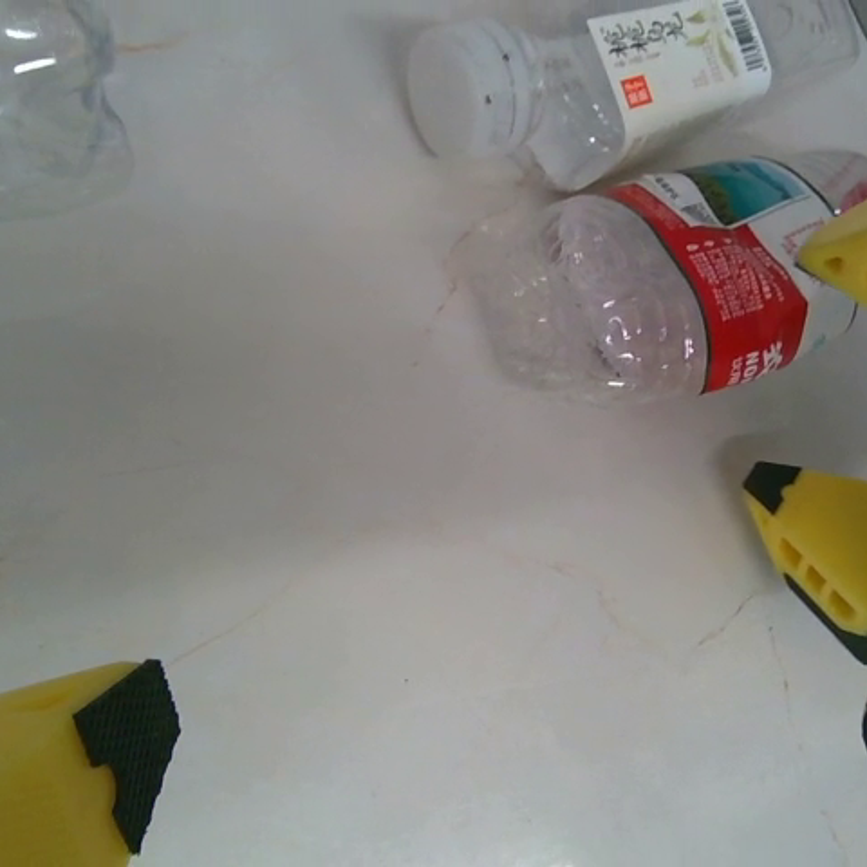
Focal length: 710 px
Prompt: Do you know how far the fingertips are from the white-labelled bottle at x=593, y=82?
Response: 19 centimeters.

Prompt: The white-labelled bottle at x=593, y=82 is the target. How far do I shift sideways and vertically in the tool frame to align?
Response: 3 centimeters right, 7 centimeters up.

